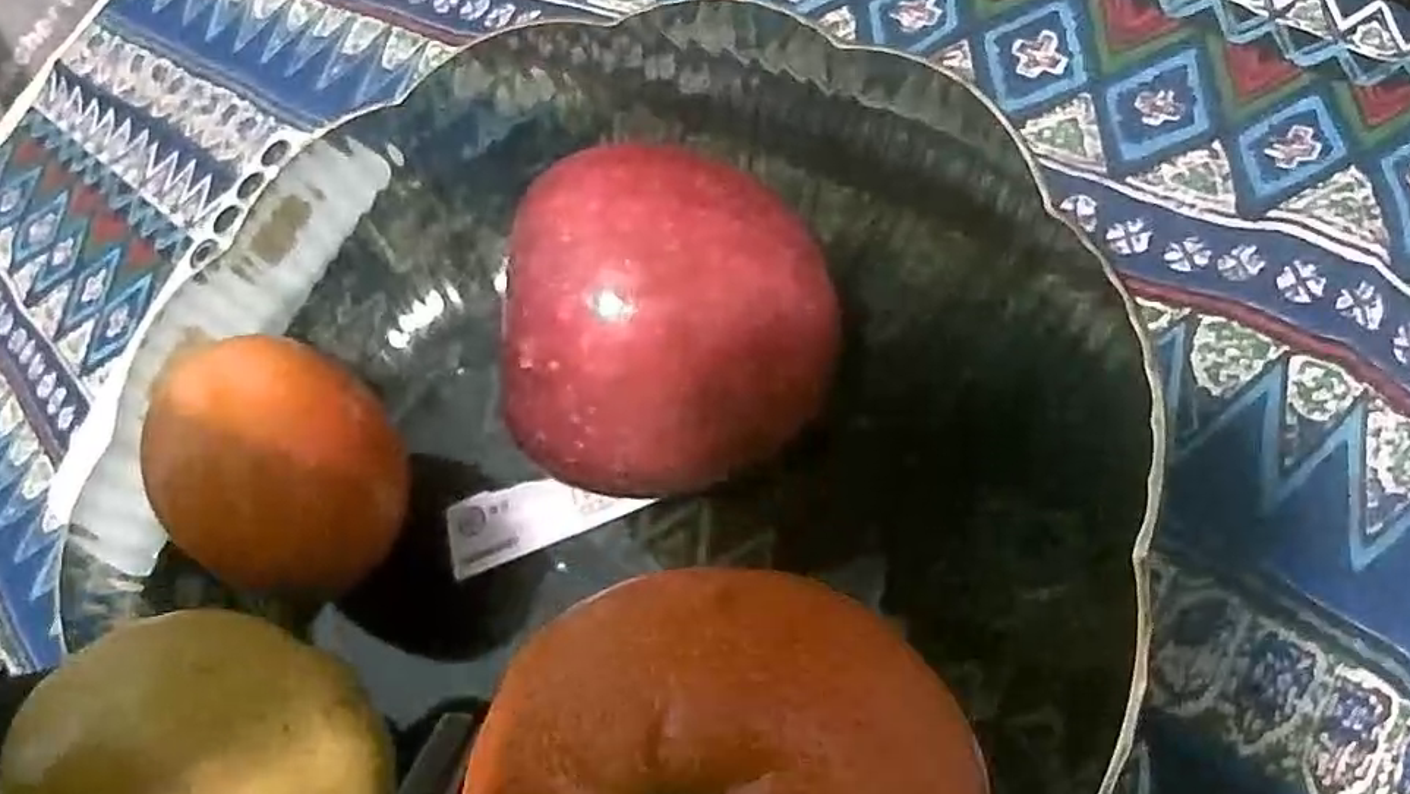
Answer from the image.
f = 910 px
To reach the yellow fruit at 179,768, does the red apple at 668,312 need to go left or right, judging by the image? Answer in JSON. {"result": "left"}
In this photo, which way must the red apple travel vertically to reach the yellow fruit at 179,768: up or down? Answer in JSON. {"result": "down"}
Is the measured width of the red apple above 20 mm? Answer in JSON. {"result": true}
